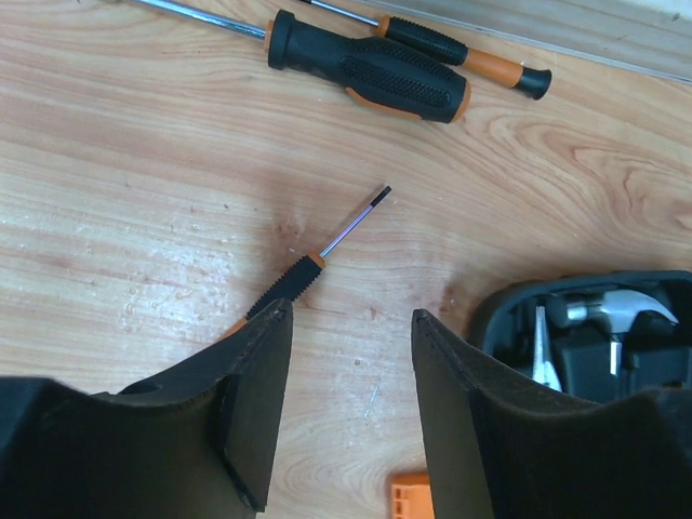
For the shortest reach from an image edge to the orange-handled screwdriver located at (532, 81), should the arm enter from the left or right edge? Right.
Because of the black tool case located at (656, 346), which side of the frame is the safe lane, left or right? Left.
